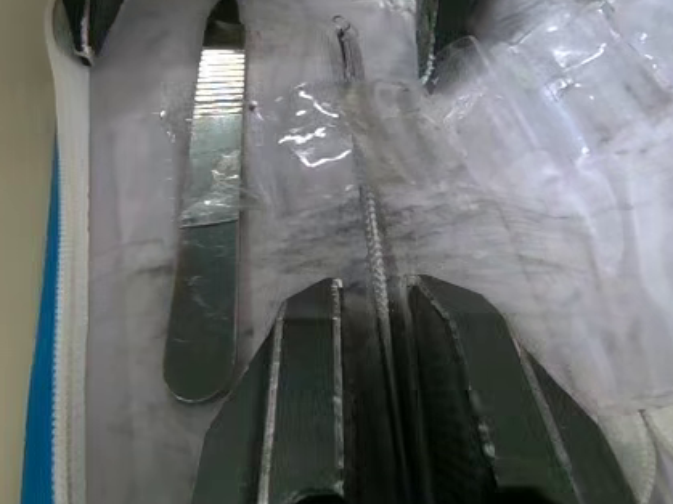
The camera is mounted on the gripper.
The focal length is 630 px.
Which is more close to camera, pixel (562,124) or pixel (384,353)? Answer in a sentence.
It's pixel (384,353).
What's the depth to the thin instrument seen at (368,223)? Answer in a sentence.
It's roughly 0.11 m from the lens.
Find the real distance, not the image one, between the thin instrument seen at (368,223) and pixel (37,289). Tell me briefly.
Close to 0.06 m.
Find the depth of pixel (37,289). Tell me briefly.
About 0.11 m from the camera.
